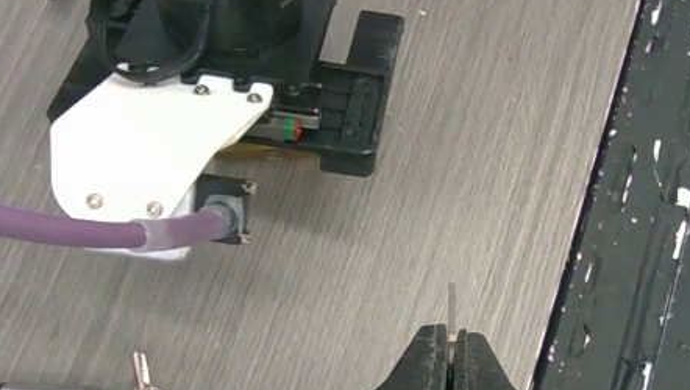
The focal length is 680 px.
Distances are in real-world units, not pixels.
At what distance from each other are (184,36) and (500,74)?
20.5 centimetres

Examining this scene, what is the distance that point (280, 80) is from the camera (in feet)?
0.90

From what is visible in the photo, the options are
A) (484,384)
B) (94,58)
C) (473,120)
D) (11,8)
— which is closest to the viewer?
(484,384)

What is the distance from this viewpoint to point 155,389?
14.28 inches

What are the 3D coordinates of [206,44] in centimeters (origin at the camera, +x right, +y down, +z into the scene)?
(-5.0, -5.6, 27.2)

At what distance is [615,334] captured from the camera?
0.36 metres

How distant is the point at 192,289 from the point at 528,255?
18.7 cm

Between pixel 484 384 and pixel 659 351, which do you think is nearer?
pixel 484 384

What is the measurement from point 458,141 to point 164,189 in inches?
8.10

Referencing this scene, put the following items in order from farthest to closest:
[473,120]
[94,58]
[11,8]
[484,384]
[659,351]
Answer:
[11,8] > [473,120] > [659,351] > [94,58] > [484,384]

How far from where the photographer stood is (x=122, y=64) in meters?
0.28

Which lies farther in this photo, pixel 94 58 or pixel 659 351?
pixel 659 351

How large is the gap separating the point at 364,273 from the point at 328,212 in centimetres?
4.0

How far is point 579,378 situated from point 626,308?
50 millimetres

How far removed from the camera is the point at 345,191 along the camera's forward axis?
1.287 ft

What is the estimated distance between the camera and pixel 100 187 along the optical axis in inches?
9.54

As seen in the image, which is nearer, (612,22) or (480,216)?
(480,216)

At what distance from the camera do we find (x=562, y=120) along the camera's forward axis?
1.316ft

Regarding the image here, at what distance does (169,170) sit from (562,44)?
27.5 centimetres

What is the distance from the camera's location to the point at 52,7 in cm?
43.0

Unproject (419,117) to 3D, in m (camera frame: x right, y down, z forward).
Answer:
(0.045, -0.045, 0.404)

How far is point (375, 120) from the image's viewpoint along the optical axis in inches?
11.26

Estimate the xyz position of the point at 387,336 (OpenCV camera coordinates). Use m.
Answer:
(0.024, 0.077, 0.366)
